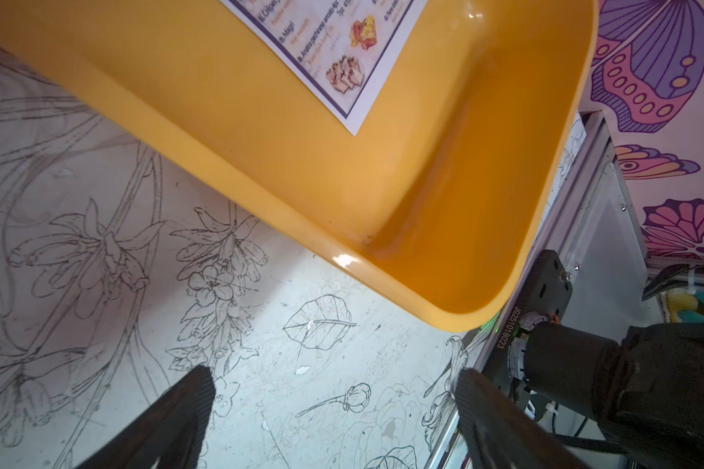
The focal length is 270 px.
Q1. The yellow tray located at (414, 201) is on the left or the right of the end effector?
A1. Right for the yellow tray located at (414, 201).

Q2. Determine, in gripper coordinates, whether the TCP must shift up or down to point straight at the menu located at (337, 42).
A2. Shift up.

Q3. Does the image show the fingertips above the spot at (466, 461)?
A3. Yes.

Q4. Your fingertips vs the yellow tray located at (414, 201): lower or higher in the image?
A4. The fingertips are lower in the image.

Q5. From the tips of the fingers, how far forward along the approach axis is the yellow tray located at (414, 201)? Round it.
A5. Roughly 12 cm ahead of the tips.

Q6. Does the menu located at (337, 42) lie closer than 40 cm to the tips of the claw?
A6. yes

